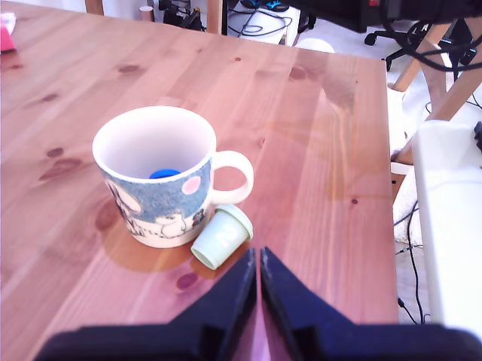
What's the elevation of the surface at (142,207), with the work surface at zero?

It's 0.053m up.

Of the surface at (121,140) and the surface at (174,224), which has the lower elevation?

The surface at (174,224) is lower.

